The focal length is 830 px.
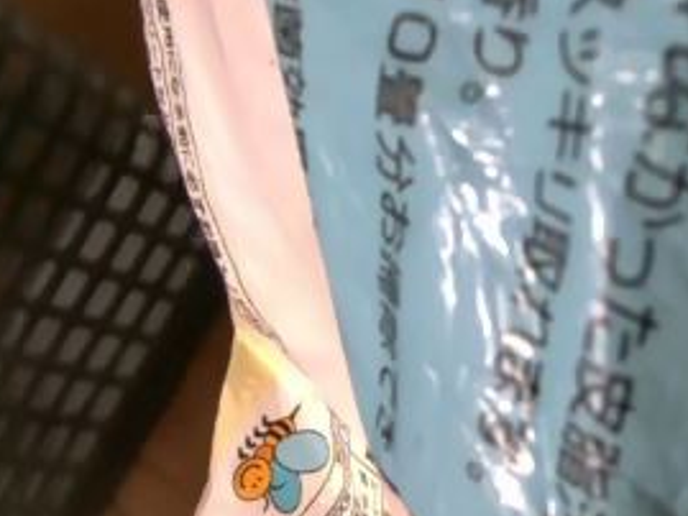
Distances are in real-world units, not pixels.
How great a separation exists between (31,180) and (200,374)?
0.188m

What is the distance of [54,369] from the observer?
0.594 m

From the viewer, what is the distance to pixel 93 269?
1.911 feet

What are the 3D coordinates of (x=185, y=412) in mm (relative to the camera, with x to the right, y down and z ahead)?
(-114, 117, 646)

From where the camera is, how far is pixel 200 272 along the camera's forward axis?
24.76 inches

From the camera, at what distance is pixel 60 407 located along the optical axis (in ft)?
1.987

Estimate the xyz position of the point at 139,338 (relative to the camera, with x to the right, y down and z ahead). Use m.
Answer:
(-0.140, 0.058, 0.621)

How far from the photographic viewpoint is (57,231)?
1.833 ft

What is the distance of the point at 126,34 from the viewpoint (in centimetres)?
93.0

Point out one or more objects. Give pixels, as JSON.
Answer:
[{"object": "bee logo", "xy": [285, 471]}]

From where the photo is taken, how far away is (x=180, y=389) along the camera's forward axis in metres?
0.660

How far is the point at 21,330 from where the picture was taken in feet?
1.869
